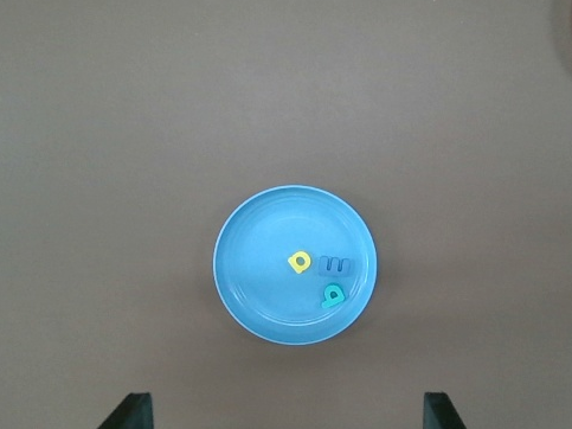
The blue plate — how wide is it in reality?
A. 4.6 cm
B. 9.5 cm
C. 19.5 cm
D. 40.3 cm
C. 19.5 cm
